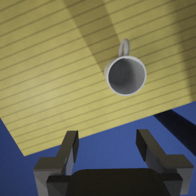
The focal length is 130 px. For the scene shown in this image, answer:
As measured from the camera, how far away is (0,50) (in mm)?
329

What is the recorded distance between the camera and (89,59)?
0.334 metres

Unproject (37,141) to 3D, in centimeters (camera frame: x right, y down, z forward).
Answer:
(-19.1, 13.7, 40.1)

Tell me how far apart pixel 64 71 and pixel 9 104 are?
193 mm

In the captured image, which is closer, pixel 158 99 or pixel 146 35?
pixel 146 35

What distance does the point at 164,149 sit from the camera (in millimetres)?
1269

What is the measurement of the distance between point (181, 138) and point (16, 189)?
177.3 centimetres

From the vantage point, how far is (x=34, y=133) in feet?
1.290

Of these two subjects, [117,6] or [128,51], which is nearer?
[128,51]

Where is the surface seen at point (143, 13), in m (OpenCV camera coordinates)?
(0.110, -0.204, 0.304)

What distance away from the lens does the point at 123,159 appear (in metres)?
1.304

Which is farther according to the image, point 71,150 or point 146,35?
point 146,35

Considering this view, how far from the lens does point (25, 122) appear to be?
0.383m

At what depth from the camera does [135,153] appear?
1.283 meters

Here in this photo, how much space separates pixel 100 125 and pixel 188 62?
295mm

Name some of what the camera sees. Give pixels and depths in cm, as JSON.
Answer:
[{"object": "mug", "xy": [125, 72], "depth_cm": 33.8}]

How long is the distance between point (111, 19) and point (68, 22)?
0.347ft

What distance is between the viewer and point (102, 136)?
1.232 meters
